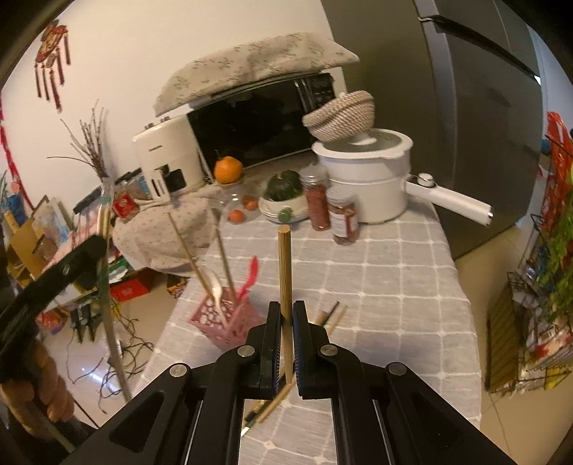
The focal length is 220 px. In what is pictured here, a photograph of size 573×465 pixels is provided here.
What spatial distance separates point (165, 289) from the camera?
990 mm

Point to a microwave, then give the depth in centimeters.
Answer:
(258, 121), 55.9 centimeters

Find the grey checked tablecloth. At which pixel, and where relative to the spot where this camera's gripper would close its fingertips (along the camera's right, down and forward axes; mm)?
(394,286), offset (188, 26, 230)

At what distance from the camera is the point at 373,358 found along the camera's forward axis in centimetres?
27.8

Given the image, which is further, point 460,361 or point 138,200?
point 138,200

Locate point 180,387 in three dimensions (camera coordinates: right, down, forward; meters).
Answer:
(-0.035, 0.045, 0.056)

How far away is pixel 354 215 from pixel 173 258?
0.68 m

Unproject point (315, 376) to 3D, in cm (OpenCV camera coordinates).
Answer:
(1.0, 4.6, 7.2)

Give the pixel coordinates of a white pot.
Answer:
(369, 178)

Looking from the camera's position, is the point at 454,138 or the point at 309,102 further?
the point at 309,102

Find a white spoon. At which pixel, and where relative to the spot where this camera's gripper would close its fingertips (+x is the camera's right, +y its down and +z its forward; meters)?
(214, 286), offset (-0.112, 0.016, 0.188)

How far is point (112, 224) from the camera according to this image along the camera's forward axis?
740 millimetres

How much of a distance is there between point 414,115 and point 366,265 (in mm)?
473

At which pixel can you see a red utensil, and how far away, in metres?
[252, 273], 0.294 metres

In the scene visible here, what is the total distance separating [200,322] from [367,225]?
0.41 m

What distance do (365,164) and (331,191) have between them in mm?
88

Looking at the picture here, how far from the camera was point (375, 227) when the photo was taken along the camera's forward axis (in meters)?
0.48

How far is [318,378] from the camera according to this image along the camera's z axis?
0.07m

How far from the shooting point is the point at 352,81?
0.68m

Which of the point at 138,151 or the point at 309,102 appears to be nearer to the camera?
the point at 309,102

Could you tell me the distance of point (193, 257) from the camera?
79.4cm

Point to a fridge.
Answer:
[483,125]

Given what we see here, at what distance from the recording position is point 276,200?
553 millimetres
